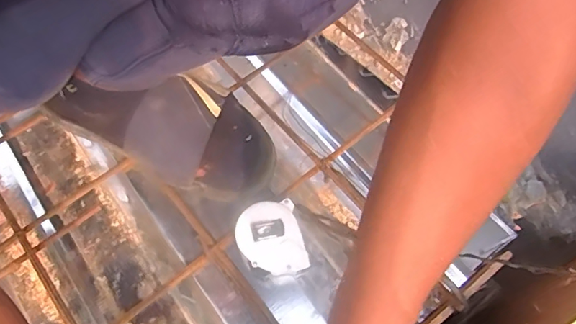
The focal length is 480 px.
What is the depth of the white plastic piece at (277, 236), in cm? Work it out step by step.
Opposite edges: (258, 202), (280, 275)
True span ≈ 7.6 cm
Span in pixels = √((280 - 258)² + (275 - 202)²) = 76 px
Distance from the camera = focal length × true span / span in pixels = 480 × 7.6 / 76 = 48.0 cm
